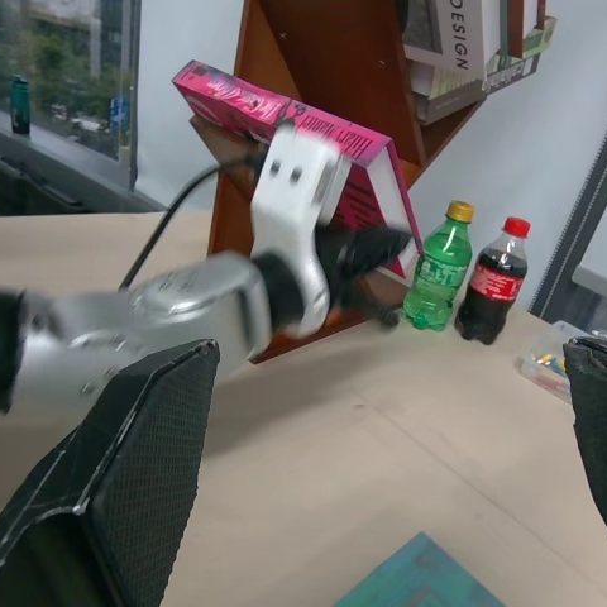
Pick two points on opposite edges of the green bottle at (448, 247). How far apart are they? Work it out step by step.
Actual size ≈ 15.7 cm
Endpoints: (420, 327), (465, 202)
Apparent size = sqrt((465 - 420)^2 + (327 - 202)^2) = 133 px
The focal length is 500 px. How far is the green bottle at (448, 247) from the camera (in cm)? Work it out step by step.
Depth = focal length * actual size / apparent size = 500 * 15.7 / 133 = 59.0 cm
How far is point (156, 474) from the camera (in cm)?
7.0
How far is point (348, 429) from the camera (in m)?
0.42
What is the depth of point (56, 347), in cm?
22.3
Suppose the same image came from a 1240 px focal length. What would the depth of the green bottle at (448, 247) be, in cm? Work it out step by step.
Depth = focal length * actual size / apparent size = 1240 * 15.7 / 133 = 146.4 cm
